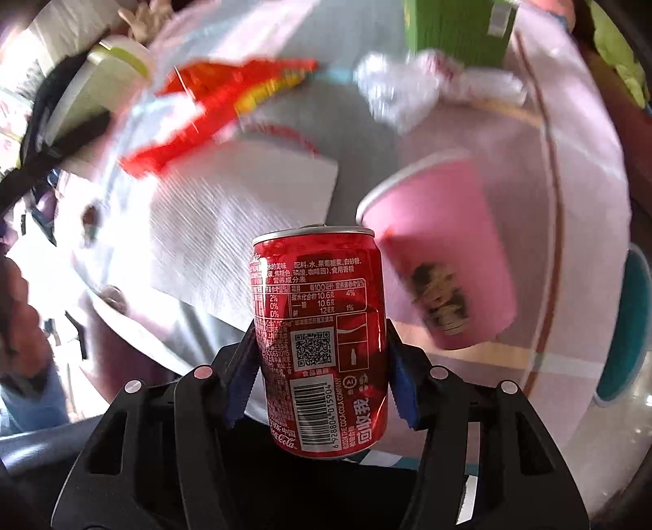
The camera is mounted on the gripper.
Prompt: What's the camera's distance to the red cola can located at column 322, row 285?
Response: 3.3in.

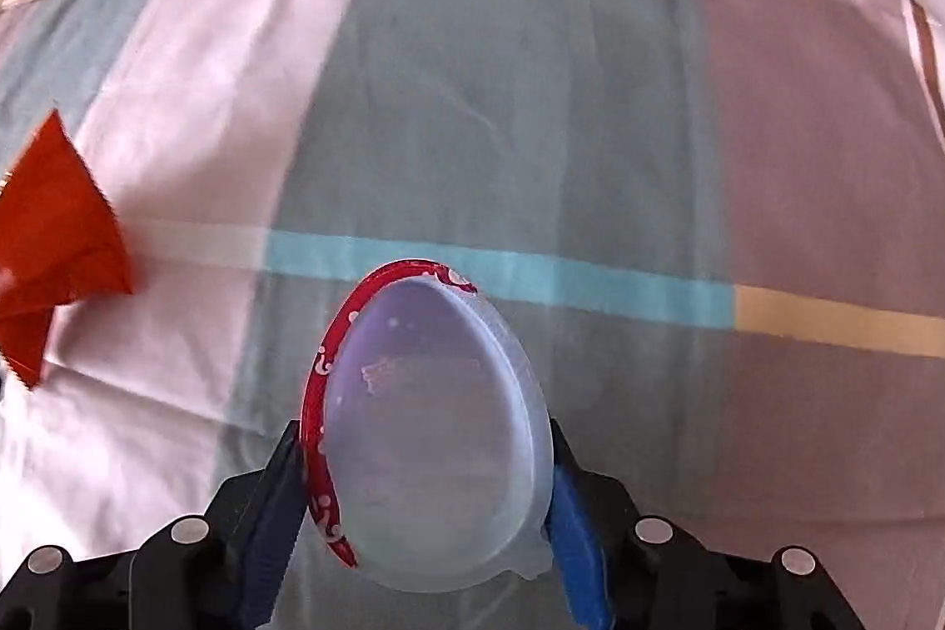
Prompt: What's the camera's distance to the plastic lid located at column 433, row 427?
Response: 4.1in.

